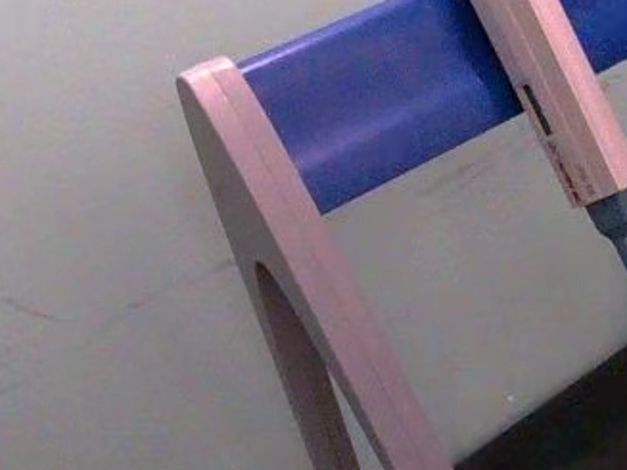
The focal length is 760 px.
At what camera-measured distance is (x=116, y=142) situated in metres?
0.394

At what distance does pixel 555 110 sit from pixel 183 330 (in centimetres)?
23.5

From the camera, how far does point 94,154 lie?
1.280 ft

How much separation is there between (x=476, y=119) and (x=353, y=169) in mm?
55

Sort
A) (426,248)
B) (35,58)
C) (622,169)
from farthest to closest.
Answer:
(426,248) → (35,58) → (622,169)

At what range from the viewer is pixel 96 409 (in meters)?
0.410

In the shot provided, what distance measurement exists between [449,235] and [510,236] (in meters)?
0.044

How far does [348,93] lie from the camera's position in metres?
0.295

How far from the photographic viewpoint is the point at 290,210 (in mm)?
283

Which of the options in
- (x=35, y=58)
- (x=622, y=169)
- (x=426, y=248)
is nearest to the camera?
(x=622, y=169)

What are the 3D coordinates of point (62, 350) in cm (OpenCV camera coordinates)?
(-13.5, 6.2, 39.9)

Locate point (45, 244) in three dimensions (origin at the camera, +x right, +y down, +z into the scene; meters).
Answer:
(-0.140, 0.005, 0.388)

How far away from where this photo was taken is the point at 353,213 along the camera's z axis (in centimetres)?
44.8

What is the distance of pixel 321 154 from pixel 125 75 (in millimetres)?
149

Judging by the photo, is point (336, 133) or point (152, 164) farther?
point (152, 164)

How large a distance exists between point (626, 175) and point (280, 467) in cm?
27.4

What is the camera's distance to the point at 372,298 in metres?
0.459

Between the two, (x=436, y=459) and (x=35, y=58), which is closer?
(x=436, y=459)

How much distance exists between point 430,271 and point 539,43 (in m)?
0.210

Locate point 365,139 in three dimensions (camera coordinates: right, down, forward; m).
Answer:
(0.020, -0.037, 0.298)

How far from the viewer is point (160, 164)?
405mm

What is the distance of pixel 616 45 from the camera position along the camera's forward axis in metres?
0.331

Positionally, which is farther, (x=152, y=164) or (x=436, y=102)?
(x=152, y=164)
